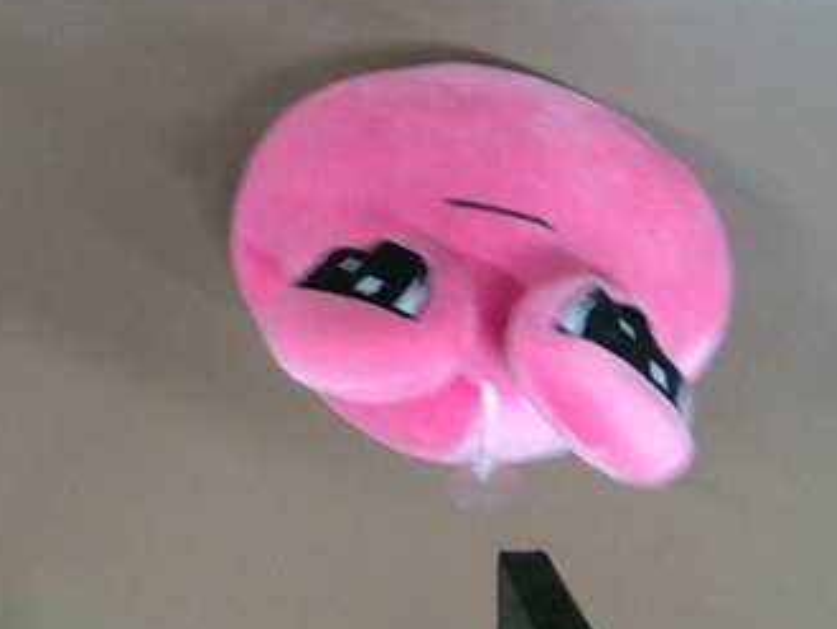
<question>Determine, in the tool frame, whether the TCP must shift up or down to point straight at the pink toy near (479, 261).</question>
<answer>Up</answer>
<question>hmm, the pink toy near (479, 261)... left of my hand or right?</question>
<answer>Right</answer>
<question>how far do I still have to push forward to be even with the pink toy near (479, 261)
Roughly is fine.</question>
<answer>About 15 centimetres</answer>
